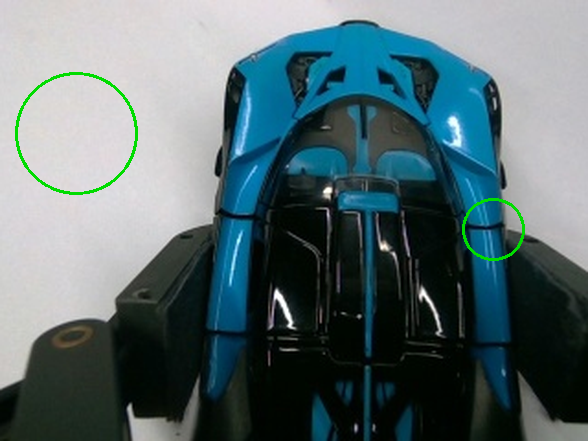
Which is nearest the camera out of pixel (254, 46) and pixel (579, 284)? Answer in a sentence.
In the depth comparison of pixel (254, 46) and pixel (579, 284), the closer one is pixel (579, 284).
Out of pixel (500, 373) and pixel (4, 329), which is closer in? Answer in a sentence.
Of pixel (500, 373) and pixel (4, 329), the lower depth value goes to pixel (500, 373).
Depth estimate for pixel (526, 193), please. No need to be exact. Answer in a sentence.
The distance from the camera to pixel (526, 193) comes out to 0.11 m.
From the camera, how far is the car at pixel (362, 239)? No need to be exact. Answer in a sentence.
The car at pixel (362, 239) appears at a camera distance of 0.08 m.
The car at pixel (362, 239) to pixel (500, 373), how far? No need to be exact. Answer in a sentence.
The actual distance between the car at pixel (362, 239) and pixel (500, 373) is close to 0.04 m.
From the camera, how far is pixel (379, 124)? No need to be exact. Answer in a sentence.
Pixel (379, 124) lies at roughly 0.08 m from the camera.
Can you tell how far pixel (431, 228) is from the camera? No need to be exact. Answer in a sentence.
The depth of pixel (431, 228) is 0.08 m.
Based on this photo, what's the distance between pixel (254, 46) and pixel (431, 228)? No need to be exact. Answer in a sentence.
Taking depth into account, pixel (254, 46) and pixel (431, 228) are 0.09 m apart.
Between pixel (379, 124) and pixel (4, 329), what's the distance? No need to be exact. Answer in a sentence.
Pixel (4, 329) lies at a distance from pixel (379, 124) of about 0.11 m.
